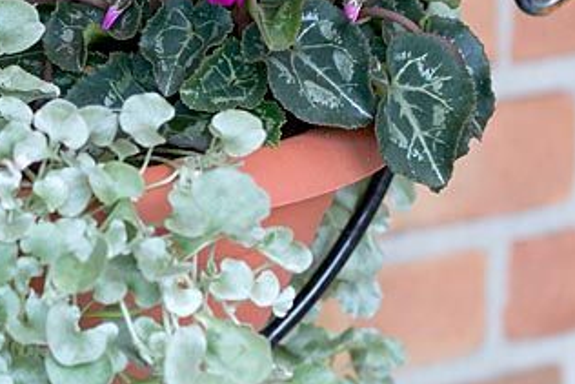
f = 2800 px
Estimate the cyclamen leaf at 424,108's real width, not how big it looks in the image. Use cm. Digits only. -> 3.4
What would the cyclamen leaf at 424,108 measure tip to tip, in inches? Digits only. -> 2.1
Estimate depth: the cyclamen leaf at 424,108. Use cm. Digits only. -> 99.6
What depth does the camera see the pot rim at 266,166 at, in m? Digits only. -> 0.992
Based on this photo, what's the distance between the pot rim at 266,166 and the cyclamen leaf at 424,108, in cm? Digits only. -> 6.1
